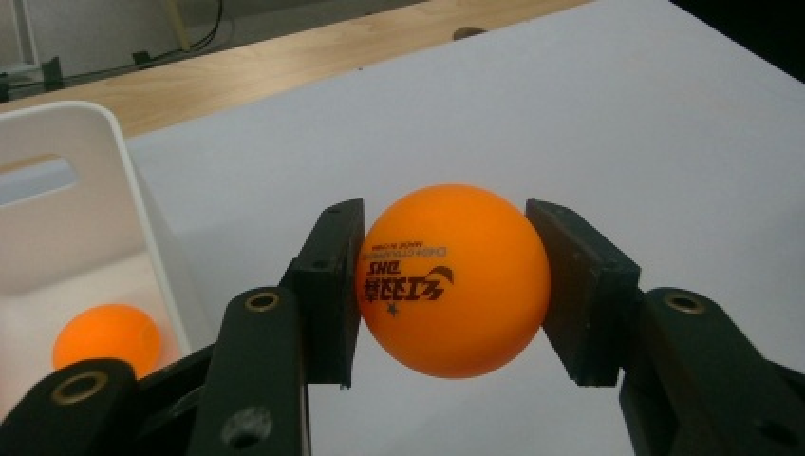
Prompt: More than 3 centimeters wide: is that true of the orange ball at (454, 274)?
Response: yes

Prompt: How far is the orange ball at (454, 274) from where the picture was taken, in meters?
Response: 0.079 meters

